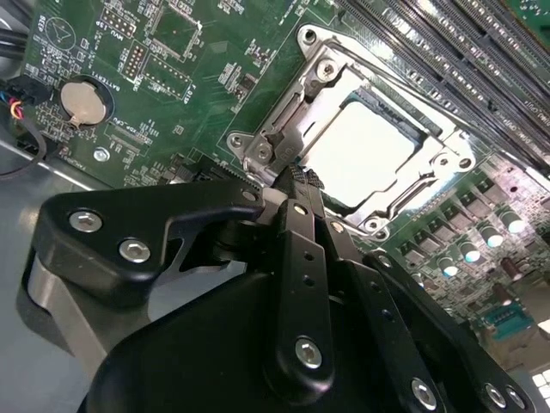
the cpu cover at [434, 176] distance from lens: 6.3 in.
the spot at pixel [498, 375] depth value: 3.3 in.
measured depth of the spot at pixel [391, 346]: 2.9 in.
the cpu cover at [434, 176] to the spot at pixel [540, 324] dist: 4.1 in.
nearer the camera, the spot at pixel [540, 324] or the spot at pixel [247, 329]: The spot at pixel [247, 329].
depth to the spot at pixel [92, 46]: 5.6 in.
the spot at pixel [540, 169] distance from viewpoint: 6.2 in.
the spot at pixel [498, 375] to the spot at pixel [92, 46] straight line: 7.1 in.
